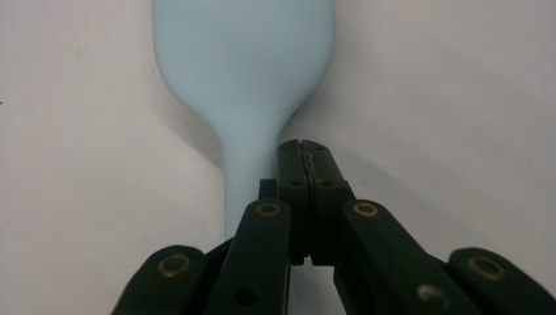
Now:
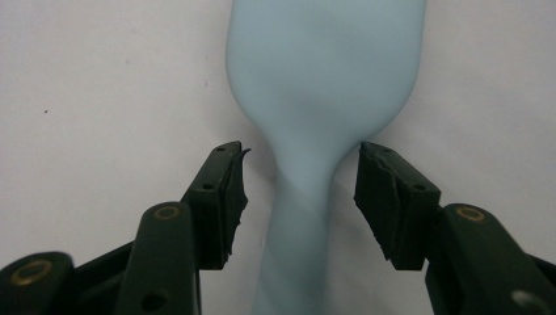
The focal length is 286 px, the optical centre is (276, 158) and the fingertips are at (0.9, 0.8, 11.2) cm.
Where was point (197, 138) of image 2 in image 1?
[149, 125]
